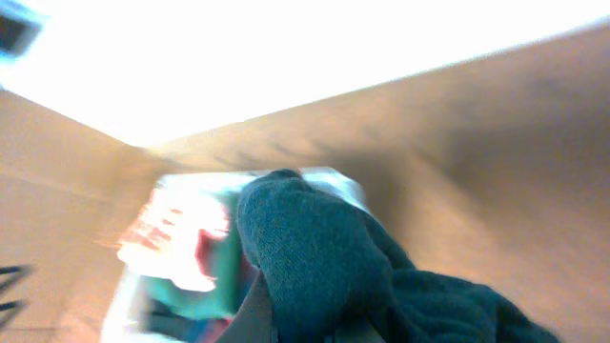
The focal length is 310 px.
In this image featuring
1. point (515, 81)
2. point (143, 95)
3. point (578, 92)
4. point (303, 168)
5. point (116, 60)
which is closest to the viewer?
point (578, 92)

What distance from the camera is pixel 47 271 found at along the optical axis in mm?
878

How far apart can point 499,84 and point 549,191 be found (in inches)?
6.08

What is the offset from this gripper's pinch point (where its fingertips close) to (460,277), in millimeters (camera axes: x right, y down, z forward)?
(179, 86, 251)

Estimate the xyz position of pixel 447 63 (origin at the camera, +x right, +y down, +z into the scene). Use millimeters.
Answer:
(218, -161, 462)

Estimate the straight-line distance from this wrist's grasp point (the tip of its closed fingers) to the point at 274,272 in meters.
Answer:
0.027

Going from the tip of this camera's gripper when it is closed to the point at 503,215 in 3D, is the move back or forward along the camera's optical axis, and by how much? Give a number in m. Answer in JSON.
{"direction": "forward", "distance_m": 0.249}

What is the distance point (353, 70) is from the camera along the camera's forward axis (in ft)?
1.751

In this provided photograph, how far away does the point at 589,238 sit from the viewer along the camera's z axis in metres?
0.294

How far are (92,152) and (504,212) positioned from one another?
3.642 feet

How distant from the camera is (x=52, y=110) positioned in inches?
35.77

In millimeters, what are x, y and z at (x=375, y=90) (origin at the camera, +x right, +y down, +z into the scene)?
(124, -135, 528)

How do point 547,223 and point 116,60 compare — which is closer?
point 547,223

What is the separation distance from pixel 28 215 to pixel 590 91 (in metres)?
1.217

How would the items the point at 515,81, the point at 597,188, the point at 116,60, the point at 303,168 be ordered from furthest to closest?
the point at 116,60, the point at 303,168, the point at 515,81, the point at 597,188

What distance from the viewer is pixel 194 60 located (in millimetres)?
590

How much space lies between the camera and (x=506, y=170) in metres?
0.360

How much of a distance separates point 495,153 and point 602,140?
9.5cm

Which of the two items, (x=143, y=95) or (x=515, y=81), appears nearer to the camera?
(x=515, y=81)

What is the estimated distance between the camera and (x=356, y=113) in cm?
53.2

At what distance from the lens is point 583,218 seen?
0.990 ft

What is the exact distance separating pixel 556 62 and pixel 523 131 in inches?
3.78

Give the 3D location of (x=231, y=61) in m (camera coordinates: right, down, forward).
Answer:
(-0.132, -0.202, 0.572)

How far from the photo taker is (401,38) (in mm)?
454

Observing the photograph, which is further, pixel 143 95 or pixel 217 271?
pixel 143 95

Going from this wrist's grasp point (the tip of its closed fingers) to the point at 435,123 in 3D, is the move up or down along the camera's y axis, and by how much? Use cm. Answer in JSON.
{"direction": "up", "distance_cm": 10.1}

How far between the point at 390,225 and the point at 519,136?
0.189 metres
